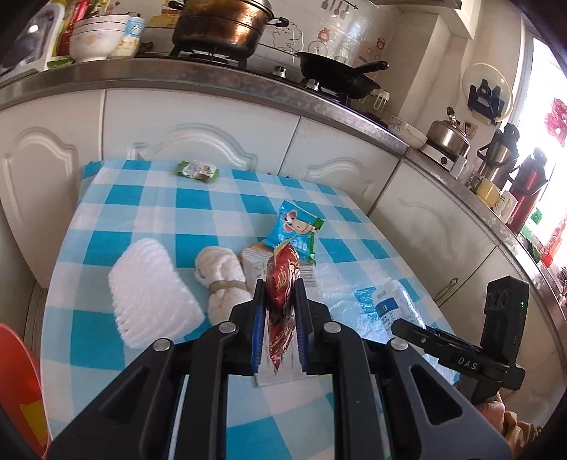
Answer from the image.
Depth-wise, of pixel (206, 66) and pixel (446, 270), the nearer is pixel (206, 66).
The direct distance between pixel (275, 336) and pixel (362, 193) works out to 654 millimeters.
The picture puts pixel (373, 176) at a depth of 637 millimeters.
The distance from the camera to pixel (398, 163) is 635 millimeters.
Between pixel (153, 81) and pixel (275, 336), the lens is nearest to pixel (275, 336).
The camera depth at pixel (362, 193) is 675 millimeters.
